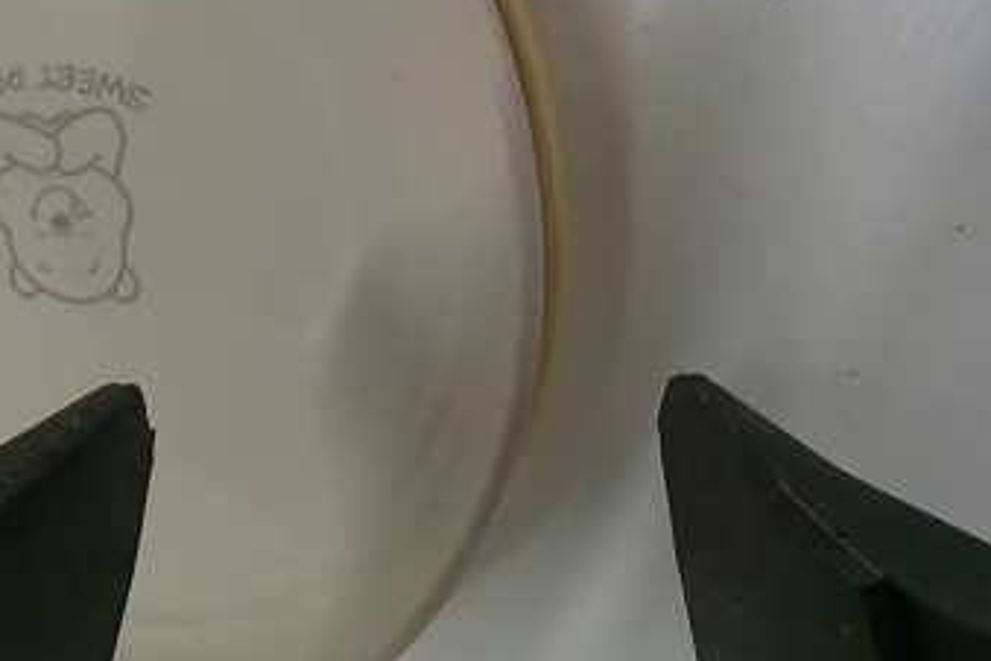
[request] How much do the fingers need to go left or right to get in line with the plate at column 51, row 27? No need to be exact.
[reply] Left by 6 cm
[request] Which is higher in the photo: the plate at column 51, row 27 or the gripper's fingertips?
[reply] The plate at column 51, row 27
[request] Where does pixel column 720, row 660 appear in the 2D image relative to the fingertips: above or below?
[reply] Below
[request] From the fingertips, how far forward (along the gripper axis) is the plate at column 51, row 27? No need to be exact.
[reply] Around 7 cm
